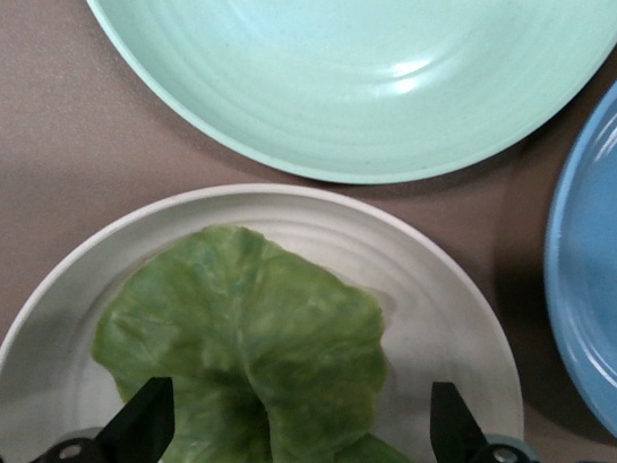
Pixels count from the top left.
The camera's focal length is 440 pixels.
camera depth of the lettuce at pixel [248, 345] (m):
0.164
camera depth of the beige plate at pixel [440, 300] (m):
0.165
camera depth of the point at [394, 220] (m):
0.150
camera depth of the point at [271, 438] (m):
0.167
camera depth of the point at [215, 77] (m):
0.154
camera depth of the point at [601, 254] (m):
0.174
